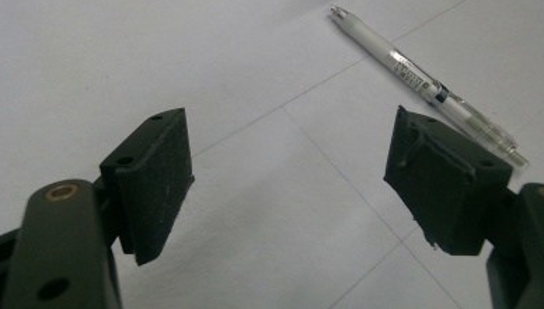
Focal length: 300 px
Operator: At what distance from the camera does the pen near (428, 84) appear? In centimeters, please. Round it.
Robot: 18 cm.
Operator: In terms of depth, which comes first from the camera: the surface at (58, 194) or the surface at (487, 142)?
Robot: The surface at (58, 194).
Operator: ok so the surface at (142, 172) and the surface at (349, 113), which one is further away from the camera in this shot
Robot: The surface at (349, 113).
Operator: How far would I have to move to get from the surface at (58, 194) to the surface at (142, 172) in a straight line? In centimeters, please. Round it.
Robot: 2 cm.
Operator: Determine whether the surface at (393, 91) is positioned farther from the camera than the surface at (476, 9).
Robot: Nope.
